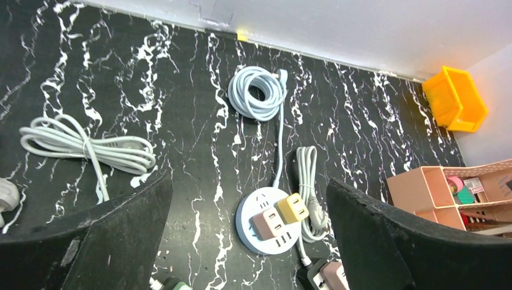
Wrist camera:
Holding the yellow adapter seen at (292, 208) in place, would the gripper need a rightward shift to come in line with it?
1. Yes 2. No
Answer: 1
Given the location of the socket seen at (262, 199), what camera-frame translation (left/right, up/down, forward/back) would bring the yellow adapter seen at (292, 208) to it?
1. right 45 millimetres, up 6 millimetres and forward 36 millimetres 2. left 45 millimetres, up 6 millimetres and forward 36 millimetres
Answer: 2
